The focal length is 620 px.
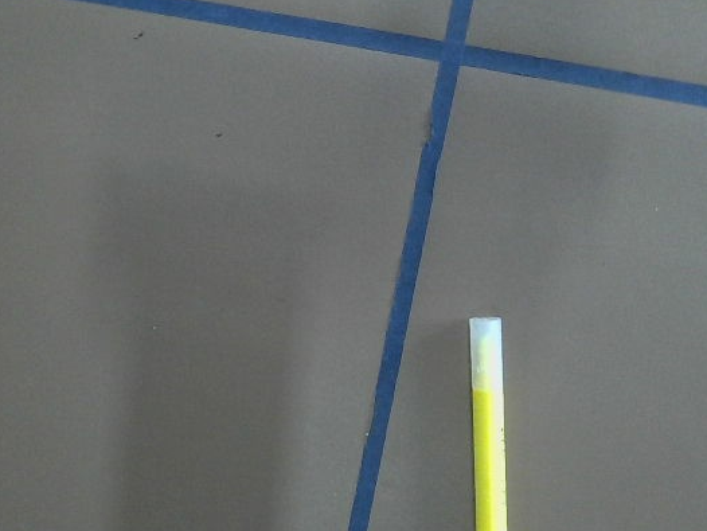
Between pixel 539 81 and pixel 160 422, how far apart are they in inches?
10.42

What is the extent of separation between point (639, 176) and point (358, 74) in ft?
0.493

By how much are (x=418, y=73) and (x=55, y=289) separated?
8.72 inches

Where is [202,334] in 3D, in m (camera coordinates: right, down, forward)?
(-0.080, 0.036, 0.327)

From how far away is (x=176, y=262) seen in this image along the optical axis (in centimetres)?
32.6

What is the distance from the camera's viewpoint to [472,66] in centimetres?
31.7

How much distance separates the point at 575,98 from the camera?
316mm

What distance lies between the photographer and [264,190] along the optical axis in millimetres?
323

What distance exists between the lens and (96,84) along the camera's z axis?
32.3 cm

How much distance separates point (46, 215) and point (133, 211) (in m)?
0.047

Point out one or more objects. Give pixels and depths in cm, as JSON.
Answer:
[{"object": "yellow pen", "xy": [488, 446], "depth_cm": 32.0}]

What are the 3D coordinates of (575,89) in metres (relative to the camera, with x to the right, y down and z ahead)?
(0.111, -0.088, 0.316)

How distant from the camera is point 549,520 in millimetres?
326

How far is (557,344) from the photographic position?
0.322m

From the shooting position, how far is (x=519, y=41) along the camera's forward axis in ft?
1.037
